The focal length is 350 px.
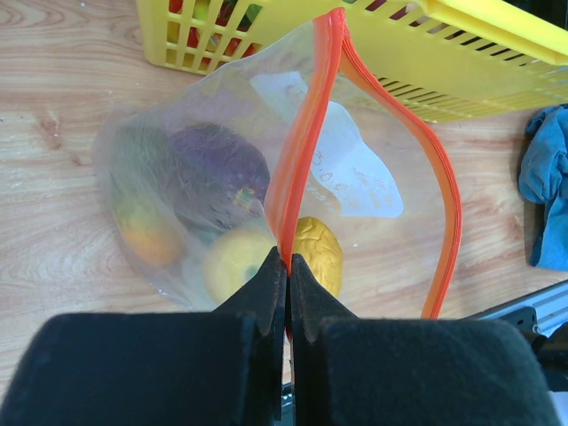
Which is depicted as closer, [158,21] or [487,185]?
[158,21]

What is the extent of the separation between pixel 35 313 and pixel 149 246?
10.7 centimetres

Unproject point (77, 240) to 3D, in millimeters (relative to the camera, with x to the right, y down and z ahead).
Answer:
(-185, 22, 301)

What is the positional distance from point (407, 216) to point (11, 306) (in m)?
0.43

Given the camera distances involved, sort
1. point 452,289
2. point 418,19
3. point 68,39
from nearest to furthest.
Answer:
point 418,19, point 68,39, point 452,289

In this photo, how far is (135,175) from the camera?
308 mm

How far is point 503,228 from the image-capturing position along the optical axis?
55.0 cm

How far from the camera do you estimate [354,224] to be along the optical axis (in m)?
0.43

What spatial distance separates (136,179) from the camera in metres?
0.31

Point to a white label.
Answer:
[355,173]

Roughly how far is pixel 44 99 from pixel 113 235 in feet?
0.42

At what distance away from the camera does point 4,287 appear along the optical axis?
10.97 inches

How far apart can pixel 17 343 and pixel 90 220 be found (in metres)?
0.11

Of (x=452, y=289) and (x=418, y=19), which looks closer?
(x=418, y=19)

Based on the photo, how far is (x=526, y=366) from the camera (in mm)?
32

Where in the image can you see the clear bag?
(177, 169)

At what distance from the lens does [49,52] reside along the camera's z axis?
29.4 cm

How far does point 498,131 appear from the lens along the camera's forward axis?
0.55 metres

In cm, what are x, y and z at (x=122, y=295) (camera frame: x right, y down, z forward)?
(-15.3, 7.3, 31.5)
